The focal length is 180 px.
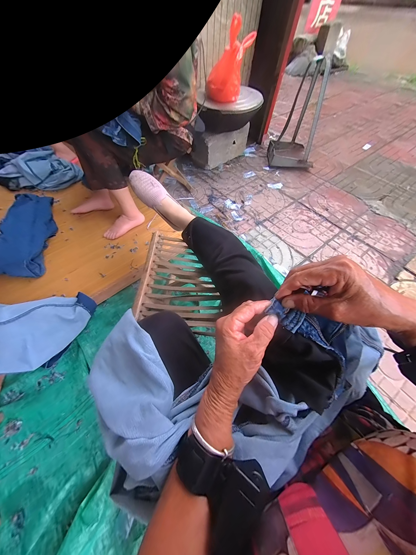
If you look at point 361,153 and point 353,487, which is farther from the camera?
point 361,153

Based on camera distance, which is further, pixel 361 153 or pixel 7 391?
pixel 361 153

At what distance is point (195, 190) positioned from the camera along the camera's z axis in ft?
3.66

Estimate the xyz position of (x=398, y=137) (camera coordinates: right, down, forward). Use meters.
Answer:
(1.574, -1.156, 1.488)

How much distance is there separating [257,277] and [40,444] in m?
0.76

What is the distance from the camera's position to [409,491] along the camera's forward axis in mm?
146

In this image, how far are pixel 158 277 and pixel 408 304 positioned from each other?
1.442ft

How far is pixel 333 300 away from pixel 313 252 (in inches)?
32.02

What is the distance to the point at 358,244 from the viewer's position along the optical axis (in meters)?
0.92

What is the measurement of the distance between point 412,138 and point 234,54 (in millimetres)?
1740

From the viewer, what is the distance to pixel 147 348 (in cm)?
26.5

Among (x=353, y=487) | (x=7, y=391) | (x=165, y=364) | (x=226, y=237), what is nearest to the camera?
(x=353, y=487)

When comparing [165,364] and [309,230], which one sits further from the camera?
[309,230]

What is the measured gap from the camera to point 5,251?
2.388 ft

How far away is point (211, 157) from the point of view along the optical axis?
3.837ft

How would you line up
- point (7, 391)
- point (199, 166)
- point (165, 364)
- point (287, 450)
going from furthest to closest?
point (199, 166), point (7, 391), point (165, 364), point (287, 450)

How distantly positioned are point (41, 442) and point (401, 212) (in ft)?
6.05

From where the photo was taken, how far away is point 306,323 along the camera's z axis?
217 mm

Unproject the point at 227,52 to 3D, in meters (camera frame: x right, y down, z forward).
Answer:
(0.087, -1.016, 0.815)

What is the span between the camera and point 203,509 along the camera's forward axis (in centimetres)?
17.8

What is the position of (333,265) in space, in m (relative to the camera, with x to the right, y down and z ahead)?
(0.129, -0.013, 0.185)

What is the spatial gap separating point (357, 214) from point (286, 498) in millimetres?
1275

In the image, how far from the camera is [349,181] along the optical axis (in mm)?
1182
